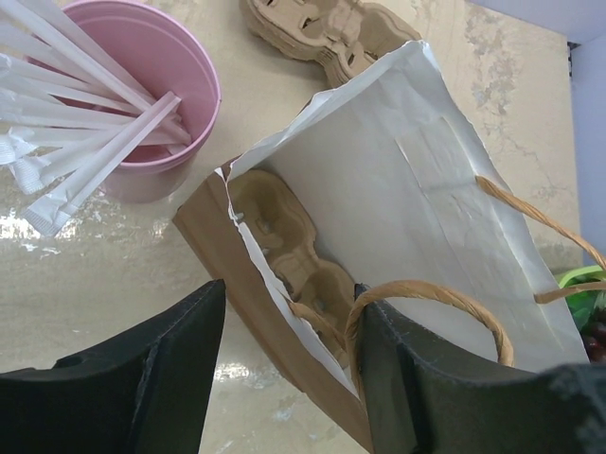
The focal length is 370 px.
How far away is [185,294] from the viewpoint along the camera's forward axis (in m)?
0.370

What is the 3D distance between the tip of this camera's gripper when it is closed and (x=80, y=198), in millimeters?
112

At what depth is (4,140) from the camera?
17.0cm

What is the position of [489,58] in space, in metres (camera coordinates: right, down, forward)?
(0.284, -0.271, 0.576)

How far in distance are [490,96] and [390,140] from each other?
44.7 cm

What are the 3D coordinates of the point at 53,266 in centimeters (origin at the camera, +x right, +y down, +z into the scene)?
(-22.8, 3.2, 32.6)

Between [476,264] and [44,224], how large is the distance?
8.82 inches

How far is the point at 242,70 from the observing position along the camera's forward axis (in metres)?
0.411

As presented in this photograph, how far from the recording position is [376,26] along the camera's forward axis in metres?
0.412

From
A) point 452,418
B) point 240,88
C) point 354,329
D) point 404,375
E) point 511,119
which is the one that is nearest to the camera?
point 452,418

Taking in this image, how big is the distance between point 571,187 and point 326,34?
528mm

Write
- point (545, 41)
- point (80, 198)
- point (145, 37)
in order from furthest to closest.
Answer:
1. point (545, 41)
2. point (145, 37)
3. point (80, 198)

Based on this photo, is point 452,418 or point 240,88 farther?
point 240,88

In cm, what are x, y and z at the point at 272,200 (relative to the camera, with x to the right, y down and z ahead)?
(-3.7, -2.9, 37.5)

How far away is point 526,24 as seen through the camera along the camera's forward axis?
0.620 metres

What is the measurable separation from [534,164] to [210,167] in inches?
20.63

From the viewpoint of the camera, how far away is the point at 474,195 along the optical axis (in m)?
0.198

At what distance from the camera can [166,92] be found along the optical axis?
0.321 meters

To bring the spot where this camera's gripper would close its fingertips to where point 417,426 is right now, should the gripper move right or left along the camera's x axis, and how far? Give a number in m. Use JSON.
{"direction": "right", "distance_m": 0.028}

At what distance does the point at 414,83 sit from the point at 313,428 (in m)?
0.382

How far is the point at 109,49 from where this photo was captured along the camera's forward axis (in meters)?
0.255

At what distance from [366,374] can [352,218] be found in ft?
0.644

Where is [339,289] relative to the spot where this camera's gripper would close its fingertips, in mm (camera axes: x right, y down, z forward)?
(39, 36, 227)

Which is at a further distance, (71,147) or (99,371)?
(71,147)

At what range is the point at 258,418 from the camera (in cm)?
39.1

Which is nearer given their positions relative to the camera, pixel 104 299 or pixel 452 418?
pixel 452 418

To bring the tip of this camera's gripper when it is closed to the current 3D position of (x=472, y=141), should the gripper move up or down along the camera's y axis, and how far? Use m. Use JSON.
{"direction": "up", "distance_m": 0.069}
